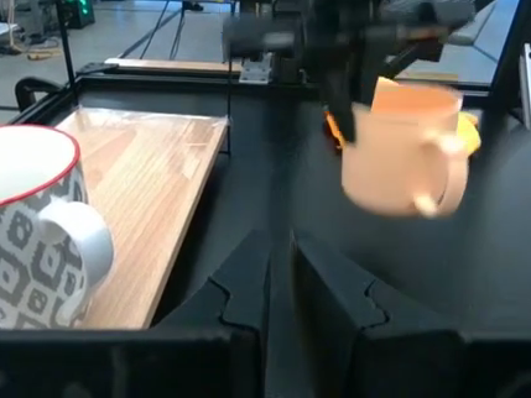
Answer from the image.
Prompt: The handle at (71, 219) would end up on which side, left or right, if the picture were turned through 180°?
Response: Right

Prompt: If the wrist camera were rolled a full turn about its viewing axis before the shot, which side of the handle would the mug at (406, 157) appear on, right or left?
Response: Right

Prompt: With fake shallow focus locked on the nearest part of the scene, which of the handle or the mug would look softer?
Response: The mug

